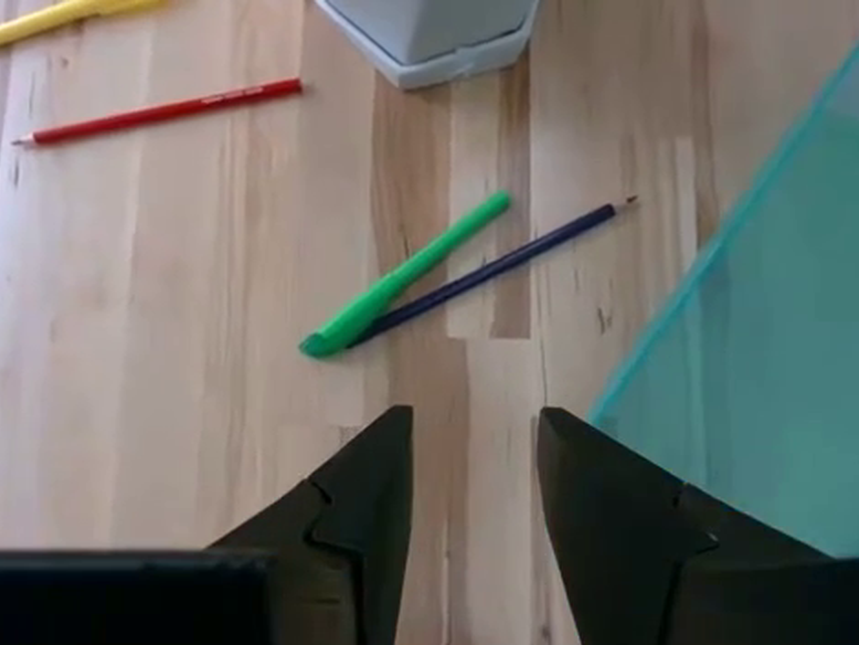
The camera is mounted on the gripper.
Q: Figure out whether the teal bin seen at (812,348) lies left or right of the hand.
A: From what I can see, right.
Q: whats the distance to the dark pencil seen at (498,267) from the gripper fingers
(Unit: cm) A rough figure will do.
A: roughly 21cm
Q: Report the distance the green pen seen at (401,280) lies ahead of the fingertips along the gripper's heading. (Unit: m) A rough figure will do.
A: 0.21m in the pointing direction.
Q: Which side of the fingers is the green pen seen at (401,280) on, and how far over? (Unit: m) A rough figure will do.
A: Maybe 0.03m left.
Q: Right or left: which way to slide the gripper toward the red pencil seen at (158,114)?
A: Going by the photo, left.
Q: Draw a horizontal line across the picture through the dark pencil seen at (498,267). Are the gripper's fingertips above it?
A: No.
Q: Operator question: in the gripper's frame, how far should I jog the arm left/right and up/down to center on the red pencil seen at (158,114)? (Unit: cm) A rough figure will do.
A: It's 17cm left and 6cm up.
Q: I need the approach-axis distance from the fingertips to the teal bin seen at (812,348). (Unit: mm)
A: Roughly 184mm.
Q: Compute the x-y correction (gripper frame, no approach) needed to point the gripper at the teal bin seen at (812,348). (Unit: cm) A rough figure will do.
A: You'd move 18cm right and 5cm down.
